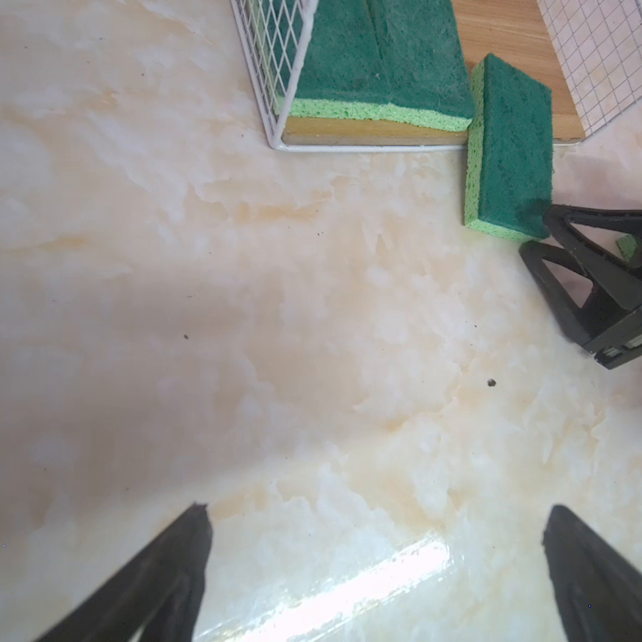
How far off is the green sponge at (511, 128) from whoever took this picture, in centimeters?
27

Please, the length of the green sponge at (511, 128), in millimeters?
127

